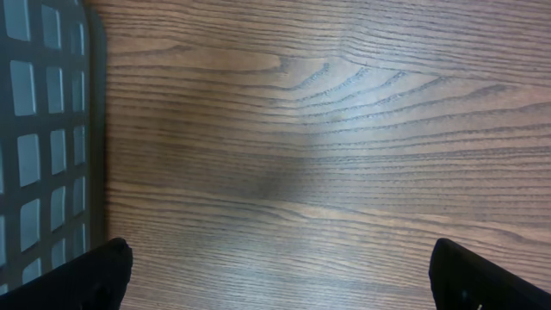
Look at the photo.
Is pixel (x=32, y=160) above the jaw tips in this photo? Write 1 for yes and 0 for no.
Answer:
1
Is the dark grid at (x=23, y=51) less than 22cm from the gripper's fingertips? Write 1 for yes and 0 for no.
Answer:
1
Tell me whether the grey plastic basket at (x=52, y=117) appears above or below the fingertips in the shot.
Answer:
above
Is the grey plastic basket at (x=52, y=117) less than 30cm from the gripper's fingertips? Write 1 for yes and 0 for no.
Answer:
1
